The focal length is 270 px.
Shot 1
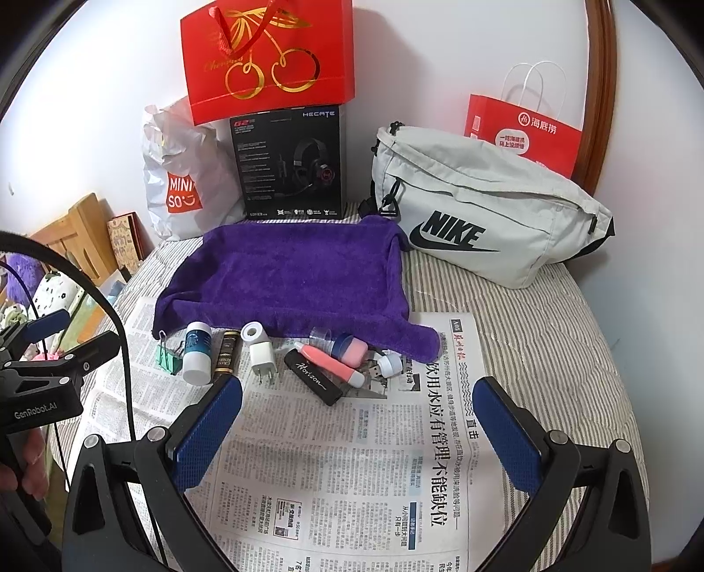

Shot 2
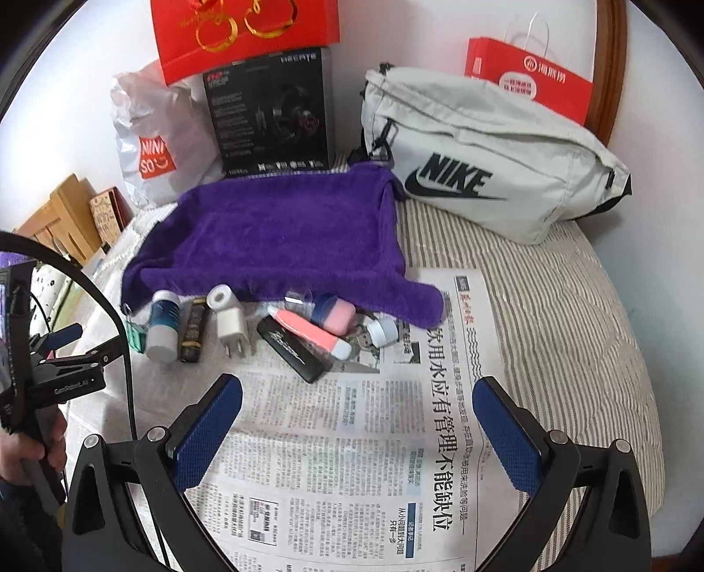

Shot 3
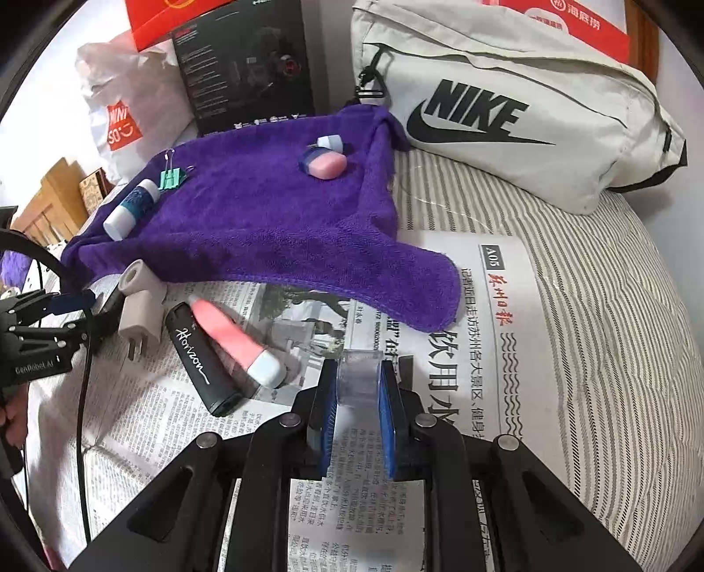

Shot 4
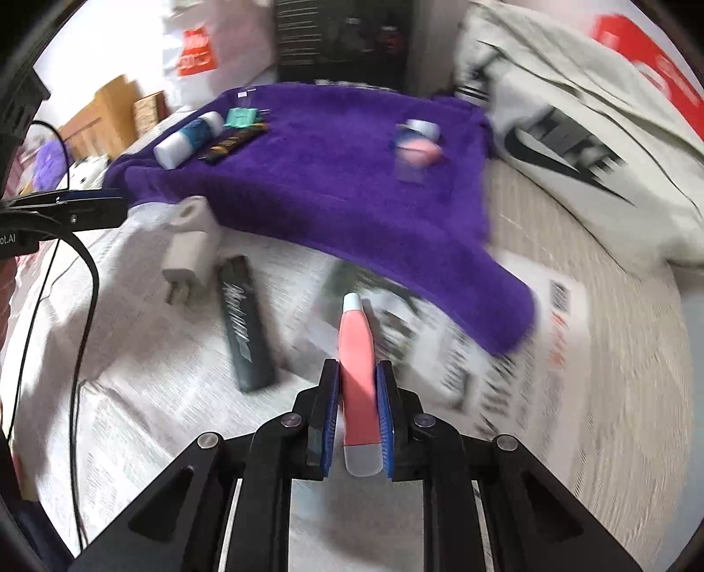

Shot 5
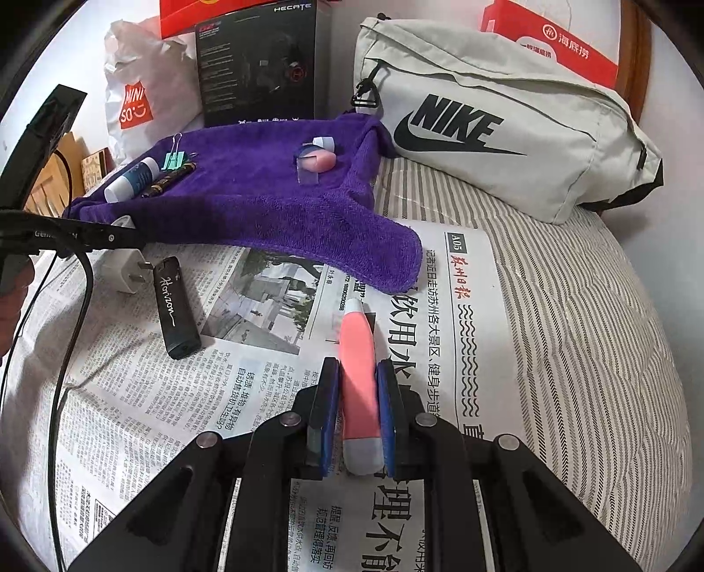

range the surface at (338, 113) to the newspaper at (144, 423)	52 centimetres
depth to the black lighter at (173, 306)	13 centimetres
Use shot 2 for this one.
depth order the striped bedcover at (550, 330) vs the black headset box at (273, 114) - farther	the black headset box
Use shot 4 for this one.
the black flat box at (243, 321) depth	13 centimetres
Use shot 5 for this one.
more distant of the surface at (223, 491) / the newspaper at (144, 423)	the newspaper at (144, 423)
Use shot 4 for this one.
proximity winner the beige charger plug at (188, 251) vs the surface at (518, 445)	the surface at (518, 445)
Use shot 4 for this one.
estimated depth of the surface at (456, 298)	13 centimetres
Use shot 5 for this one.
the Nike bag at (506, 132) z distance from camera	19 centimetres
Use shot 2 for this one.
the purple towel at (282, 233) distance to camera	34 centimetres
